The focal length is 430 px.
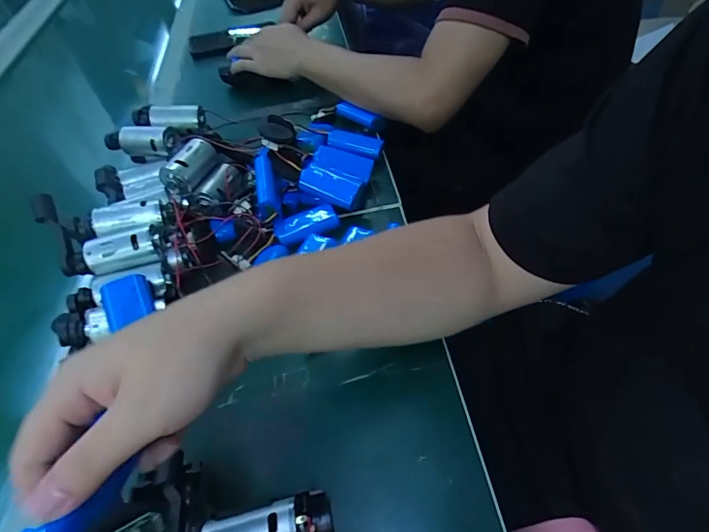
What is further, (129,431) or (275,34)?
(275,34)

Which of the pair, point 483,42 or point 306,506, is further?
point 483,42

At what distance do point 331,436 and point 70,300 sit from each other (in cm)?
26.0

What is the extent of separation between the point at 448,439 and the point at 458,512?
4.8 centimetres

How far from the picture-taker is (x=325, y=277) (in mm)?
302

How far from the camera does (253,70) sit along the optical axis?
67.4 cm

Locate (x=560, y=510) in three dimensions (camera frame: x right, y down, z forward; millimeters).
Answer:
(184, 218, 368)

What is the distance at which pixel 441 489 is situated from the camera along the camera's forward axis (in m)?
0.300

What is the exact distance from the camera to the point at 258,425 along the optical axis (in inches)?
13.65

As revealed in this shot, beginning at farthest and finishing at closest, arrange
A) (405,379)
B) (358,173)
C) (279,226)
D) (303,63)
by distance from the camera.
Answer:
(303,63) > (358,173) > (279,226) > (405,379)

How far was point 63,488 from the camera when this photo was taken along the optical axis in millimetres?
198

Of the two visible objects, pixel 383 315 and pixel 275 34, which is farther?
pixel 275 34

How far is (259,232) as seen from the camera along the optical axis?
44.5 centimetres

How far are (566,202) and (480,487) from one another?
0.207m

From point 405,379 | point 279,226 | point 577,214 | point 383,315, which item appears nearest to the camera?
point 577,214

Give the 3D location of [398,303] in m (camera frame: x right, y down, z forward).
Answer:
(0.034, 0.029, 0.322)

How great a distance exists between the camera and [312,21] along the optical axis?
72.3 centimetres

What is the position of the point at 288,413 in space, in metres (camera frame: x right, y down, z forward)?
(-0.052, 0.119, 0.350)

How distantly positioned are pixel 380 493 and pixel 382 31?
3.293ft

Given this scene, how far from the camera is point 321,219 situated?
0.479 metres

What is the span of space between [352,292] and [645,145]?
20.4 cm

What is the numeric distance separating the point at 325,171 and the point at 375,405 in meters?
0.267

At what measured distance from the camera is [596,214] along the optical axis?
26.5cm
